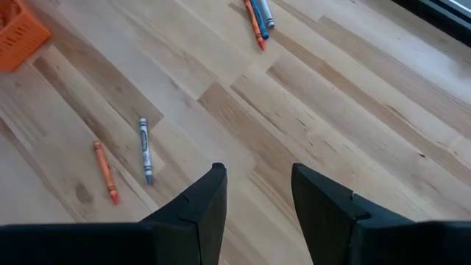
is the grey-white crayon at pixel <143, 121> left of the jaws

yes

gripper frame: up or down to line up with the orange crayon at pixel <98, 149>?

down

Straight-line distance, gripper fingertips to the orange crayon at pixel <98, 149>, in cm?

30.0 cm

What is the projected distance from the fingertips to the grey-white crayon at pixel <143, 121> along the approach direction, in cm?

21.1 cm

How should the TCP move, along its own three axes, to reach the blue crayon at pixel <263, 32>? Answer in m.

0.021 m right, 0.071 m up and 0.257 m forward

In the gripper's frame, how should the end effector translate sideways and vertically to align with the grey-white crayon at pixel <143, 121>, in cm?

14.3 cm left and 4.3 cm down

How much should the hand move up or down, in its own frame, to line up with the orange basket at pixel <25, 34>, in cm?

7.0 cm up

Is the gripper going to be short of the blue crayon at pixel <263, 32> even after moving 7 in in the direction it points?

yes

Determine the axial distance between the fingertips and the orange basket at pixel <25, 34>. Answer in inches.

11.0 in

